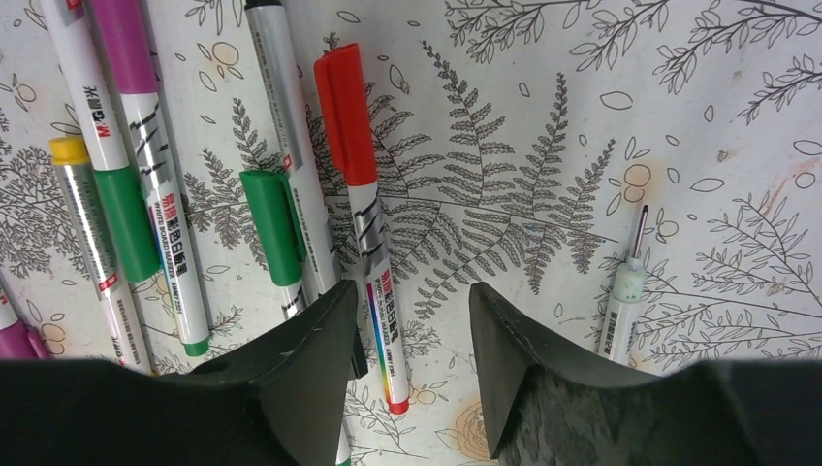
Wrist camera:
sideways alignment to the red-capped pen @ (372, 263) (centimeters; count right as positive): -1.4
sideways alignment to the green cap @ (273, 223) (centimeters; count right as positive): -4.7
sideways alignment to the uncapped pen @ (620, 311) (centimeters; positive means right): 7.6
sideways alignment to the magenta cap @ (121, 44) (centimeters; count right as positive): -8.4
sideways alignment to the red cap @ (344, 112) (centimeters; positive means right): -2.0
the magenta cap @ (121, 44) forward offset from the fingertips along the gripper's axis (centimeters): 3.8
